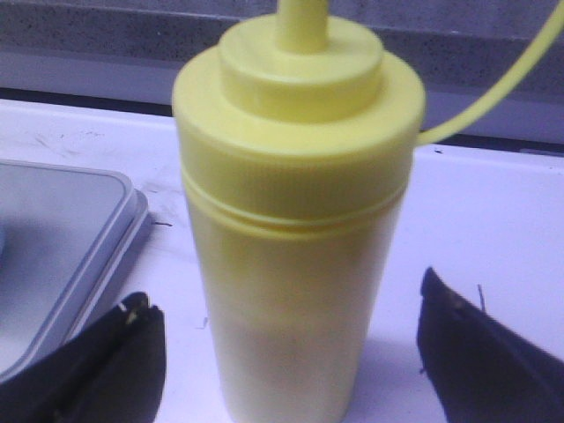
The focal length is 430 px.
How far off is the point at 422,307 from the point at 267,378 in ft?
0.232

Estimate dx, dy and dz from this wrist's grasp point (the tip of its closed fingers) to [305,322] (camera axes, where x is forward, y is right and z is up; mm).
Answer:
(16, 5, -5)

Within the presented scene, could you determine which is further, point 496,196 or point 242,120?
point 496,196

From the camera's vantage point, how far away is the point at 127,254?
0.270 m

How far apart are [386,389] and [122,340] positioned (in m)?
0.161

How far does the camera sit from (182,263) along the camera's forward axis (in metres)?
0.271

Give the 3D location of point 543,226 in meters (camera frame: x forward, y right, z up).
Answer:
(0.298, 0.179, -0.017)

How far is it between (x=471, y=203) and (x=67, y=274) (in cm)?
26.6

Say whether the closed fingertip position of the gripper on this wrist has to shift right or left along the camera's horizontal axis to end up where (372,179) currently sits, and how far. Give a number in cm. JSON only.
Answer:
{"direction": "right", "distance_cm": 1.9}

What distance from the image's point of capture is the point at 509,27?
0.312 m

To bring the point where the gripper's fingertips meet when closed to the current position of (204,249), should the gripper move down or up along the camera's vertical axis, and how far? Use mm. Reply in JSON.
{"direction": "up", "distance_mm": 18}

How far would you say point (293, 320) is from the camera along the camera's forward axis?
130mm

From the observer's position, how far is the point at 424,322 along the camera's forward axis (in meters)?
0.111

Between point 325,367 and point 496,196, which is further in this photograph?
point 496,196

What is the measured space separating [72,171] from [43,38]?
158 mm

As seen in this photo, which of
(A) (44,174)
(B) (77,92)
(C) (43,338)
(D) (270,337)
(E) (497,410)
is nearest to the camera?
(E) (497,410)

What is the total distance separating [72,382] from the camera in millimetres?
73

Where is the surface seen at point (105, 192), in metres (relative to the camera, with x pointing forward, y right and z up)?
(0.264, -0.105, 0.005)

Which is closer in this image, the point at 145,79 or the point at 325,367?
the point at 325,367

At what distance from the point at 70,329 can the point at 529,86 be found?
33.3 centimetres

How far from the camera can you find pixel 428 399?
20.9cm

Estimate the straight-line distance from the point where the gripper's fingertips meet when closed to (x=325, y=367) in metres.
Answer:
0.050

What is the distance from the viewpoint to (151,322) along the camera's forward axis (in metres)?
0.107

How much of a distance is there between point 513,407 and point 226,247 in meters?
0.071

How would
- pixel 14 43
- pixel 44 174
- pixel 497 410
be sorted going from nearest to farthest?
pixel 497 410, pixel 44 174, pixel 14 43

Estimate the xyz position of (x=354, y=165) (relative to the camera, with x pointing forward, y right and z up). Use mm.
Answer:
(97, 17, 8)

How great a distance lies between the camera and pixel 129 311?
0.099m
